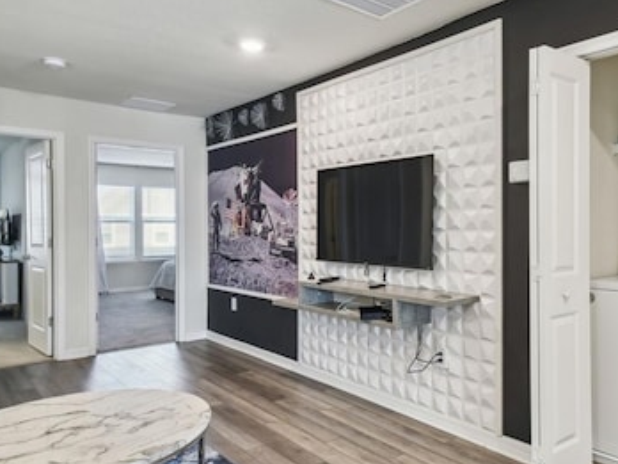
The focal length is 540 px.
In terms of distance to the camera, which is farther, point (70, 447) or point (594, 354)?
point (594, 354)

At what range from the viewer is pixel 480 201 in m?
2.98

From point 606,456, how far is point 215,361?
3519 millimetres

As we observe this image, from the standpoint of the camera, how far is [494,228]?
9.53 ft

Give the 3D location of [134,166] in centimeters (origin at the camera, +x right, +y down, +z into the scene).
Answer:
(-319, -125, 1083)

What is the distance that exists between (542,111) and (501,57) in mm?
708

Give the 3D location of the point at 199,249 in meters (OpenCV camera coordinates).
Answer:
(-1.17, 0.19, 6.32)

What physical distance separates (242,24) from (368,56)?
0.95 metres

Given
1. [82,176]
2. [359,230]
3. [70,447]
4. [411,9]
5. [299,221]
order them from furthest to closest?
1. [82,176]
2. [299,221]
3. [359,230]
4. [411,9]
5. [70,447]

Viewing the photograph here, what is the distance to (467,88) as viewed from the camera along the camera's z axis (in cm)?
306

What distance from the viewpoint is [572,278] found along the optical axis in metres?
2.38

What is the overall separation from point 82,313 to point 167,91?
2.34 meters

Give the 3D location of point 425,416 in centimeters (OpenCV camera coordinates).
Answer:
(75, 118, 337)

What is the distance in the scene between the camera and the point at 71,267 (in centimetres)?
568

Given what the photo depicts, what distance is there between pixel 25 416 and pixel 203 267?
3.94 meters

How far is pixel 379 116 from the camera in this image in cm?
374

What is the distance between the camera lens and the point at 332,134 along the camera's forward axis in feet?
13.9

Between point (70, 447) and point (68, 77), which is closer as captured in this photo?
point (70, 447)

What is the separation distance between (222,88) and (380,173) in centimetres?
209

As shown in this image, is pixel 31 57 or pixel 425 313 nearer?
pixel 425 313

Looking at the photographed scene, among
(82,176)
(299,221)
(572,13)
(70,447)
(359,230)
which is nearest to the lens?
(70,447)

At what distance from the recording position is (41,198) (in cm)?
589

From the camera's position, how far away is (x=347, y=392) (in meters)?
4.07
